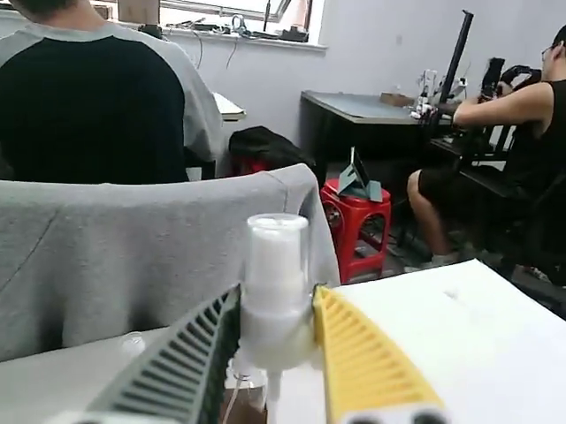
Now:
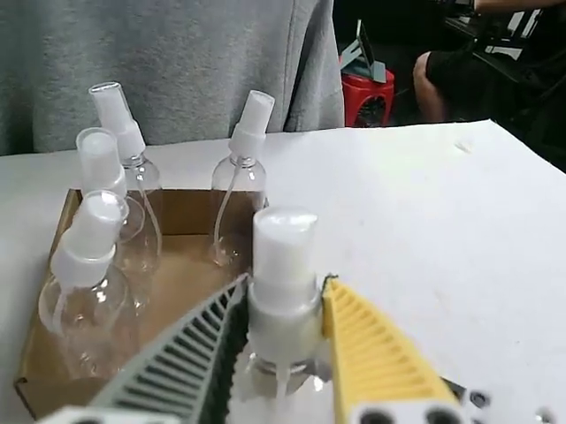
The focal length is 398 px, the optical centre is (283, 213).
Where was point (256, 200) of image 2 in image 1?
[258, 404]
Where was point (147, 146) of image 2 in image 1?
hidden
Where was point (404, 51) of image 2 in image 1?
[397, 165]
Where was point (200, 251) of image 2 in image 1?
out of view
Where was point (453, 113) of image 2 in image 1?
[450, 224]
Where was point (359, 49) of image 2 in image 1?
[354, 173]
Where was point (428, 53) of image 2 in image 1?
[419, 171]
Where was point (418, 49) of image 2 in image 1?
[410, 163]
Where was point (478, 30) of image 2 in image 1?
[461, 148]
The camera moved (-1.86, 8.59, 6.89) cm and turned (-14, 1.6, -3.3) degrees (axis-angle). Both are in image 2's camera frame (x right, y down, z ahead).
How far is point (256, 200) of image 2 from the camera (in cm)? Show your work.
Same point in image 1: (258, 404)
Lens distortion: small
With the camera's turn undone = (258, 404) rotated by (14, -1.6, 3.3) degrees = (242, 293)
Parallax in y = 293 − 200 = 93 px
Pixels from centre = 293 − 213 = 80 px
Depth = (focal length × move down − pixels from centre × move ahead) ÷ parallax = (398 × 8.59 − 80 × 6.89) ÷ 93 = (3418.82 − 551.2) ÷ 93 = 2867.62 ÷ 93 = 30.8 cm
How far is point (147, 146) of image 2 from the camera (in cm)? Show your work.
Same point in image 1: hidden, so can't triangulate
Estimated depth ≈ 44.9 cm
